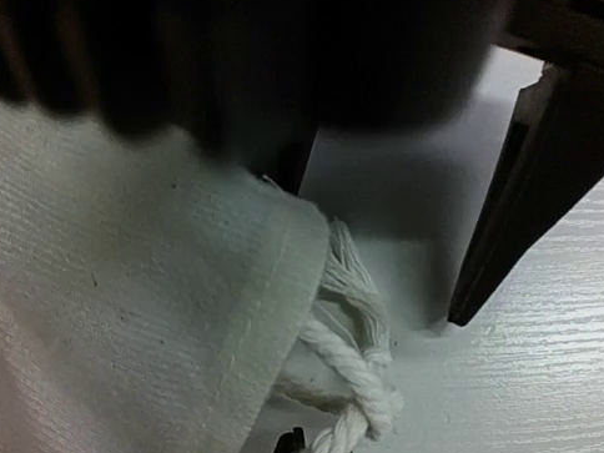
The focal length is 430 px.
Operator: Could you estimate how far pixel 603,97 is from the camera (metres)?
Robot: 0.064
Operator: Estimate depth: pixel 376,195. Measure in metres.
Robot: 0.149
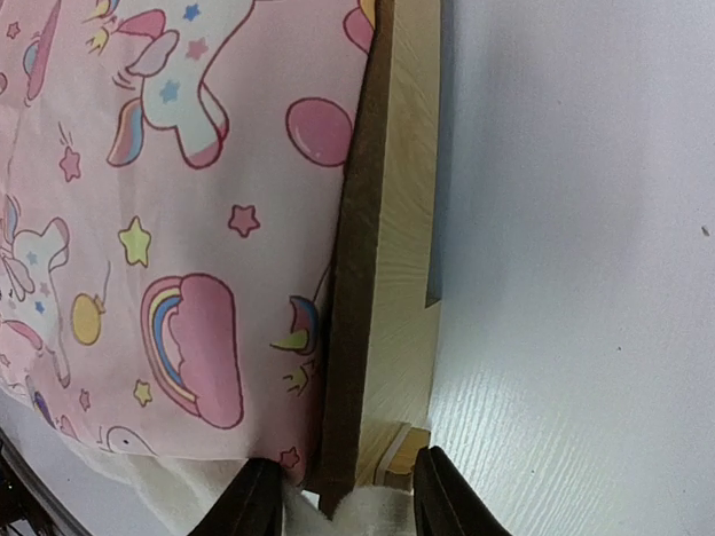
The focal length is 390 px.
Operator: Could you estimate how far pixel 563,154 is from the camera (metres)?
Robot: 0.168
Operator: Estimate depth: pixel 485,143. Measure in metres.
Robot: 0.181
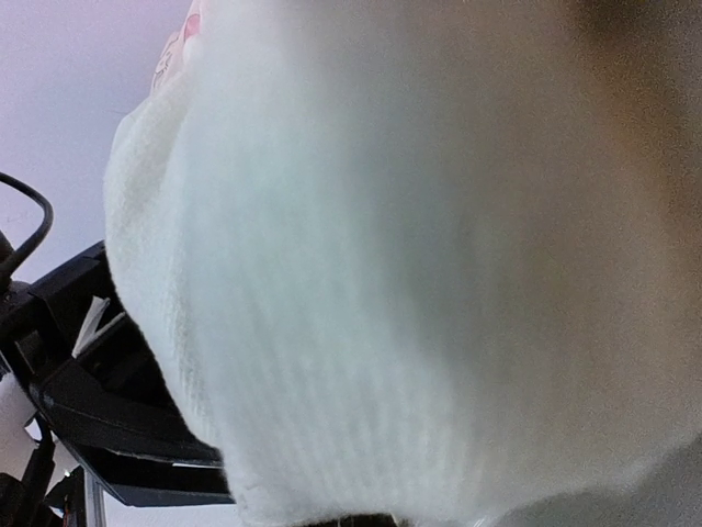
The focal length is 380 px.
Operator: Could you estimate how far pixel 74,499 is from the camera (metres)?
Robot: 0.312
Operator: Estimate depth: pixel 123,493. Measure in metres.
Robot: 0.102
